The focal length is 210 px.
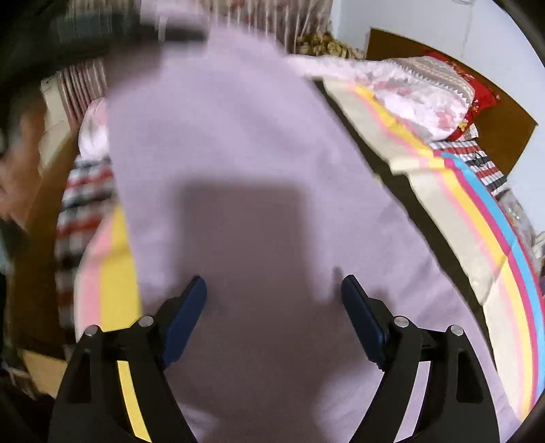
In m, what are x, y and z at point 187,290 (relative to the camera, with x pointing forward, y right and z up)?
(0.093, -0.042, -0.031)

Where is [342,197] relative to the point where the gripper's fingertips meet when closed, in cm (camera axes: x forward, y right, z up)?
(1.5, 4.8, 5.7)

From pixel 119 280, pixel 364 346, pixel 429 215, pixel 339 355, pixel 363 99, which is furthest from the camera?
pixel 363 99

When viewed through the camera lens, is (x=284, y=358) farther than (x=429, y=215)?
No

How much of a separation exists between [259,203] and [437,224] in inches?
6.87

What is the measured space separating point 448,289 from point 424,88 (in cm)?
105.7

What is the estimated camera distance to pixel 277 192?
141 millimetres

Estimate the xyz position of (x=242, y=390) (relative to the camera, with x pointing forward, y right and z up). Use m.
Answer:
(0.085, -0.017, -0.086)

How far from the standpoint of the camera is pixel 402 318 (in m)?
0.068

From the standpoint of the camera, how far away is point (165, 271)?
11.6 cm

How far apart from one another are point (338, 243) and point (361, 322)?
2.27 inches

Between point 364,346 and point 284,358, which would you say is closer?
point 364,346

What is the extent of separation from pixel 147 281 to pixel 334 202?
0.448 feet

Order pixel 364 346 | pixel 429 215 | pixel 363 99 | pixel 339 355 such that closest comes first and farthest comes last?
pixel 364 346 < pixel 339 355 < pixel 429 215 < pixel 363 99

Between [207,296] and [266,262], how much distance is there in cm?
4.0

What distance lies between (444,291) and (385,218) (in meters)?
0.069

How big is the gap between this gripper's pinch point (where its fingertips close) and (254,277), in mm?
19

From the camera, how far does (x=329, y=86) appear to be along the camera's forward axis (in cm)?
28.9

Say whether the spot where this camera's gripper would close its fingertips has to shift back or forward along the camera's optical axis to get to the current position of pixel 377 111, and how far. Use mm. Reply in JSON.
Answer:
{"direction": "forward", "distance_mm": 161}

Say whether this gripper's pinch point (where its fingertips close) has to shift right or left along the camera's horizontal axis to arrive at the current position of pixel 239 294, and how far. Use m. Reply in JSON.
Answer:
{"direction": "left", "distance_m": 0.021}

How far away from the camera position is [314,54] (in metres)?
1.272

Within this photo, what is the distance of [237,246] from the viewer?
0.125 metres

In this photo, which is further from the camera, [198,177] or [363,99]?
[363,99]

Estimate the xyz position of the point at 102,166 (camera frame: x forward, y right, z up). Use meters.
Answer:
(0.437, -0.496, 0.170)

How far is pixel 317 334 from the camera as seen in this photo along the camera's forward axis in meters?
0.101

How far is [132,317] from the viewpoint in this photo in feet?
0.349

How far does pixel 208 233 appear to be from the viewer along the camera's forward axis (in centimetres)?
12.6
